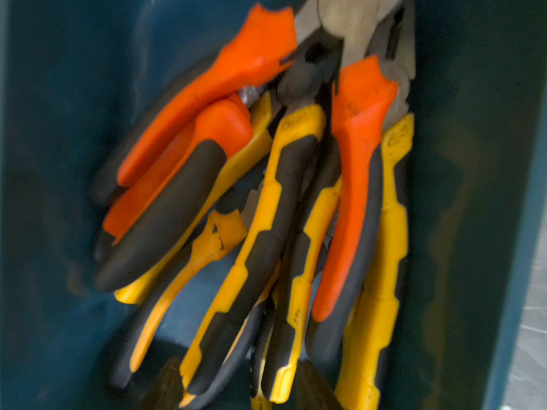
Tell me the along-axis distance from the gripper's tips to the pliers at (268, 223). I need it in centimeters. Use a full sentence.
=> In the gripper's forward direction, the gap from the tips to the pliers at (268, 223) measures 2.9 centimeters.
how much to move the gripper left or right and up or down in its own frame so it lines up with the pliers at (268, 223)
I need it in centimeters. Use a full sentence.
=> Aligning the claw with the pliers at (268, 223) in the tool frame takes 1.3 centimeters right and 4.1 centimeters up.
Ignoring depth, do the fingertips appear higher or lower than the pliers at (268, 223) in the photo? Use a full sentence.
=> The fingertips are lower in the photo.
